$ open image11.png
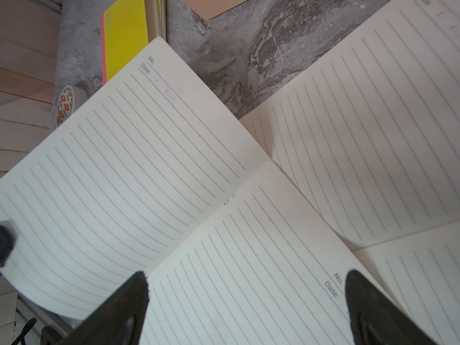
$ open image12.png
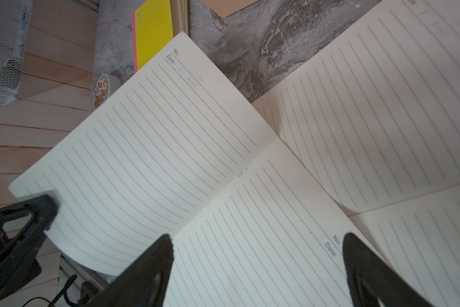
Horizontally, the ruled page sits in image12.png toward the right.
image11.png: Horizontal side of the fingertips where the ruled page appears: right
